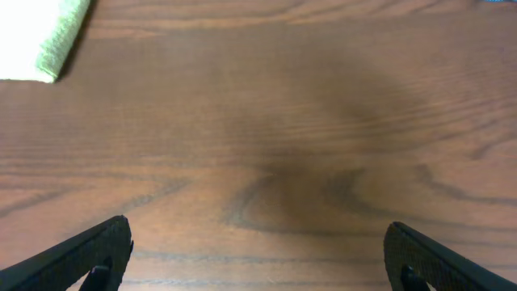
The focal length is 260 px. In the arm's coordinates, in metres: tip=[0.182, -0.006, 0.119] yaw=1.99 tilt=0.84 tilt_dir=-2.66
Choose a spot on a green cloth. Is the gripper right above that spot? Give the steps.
Green cloth: at (40, 23)
Where the gripper would land: (266, 251)
Offset right in the image ≈ -0.249 m
Offset up in the image ≈ 0.234 m
Image right, in the arm's axes = (cos(yaw), sin(yaw)) = (cos(1.99), sin(1.99)) = (-0.407, 0.913)
Image up, in the arm's axes = (-sin(yaw), cos(yaw)) = (-0.913, -0.407)
Move = offset right * image right + offset up * image up = -0.249 * (-0.407, 0.913) + 0.234 * (-0.913, -0.407) = (-0.112, -0.323) m
Target = tip + move = (0.182, -0.006) + (-0.112, -0.323) = (0.070, -0.329) m
Distance to move = sqrt((-0.112)^2 + (-0.323)^2) = 0.342 m
Lined up (within 0.02 m)? 0.342 >= 0.02, so no
